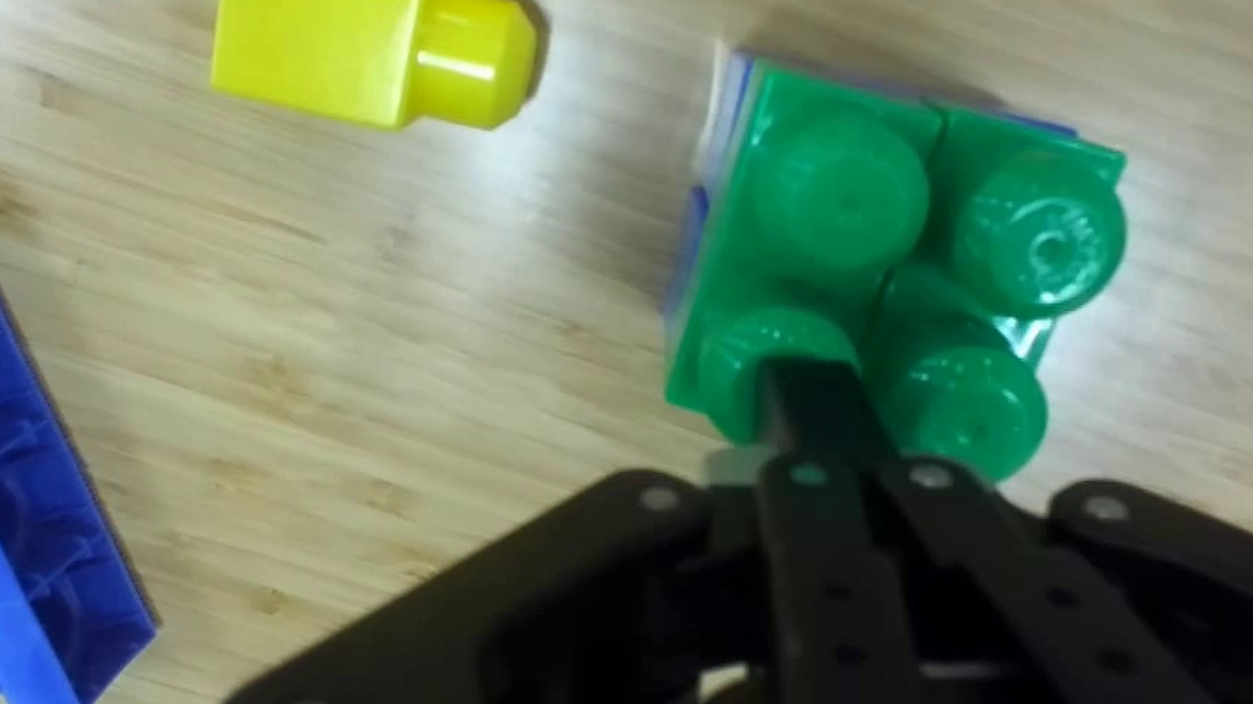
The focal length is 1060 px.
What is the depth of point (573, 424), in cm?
26.0
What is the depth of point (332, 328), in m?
0.25
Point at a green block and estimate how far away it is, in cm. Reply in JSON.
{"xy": [915, 221], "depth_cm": 16.1}
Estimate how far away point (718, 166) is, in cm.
20.1
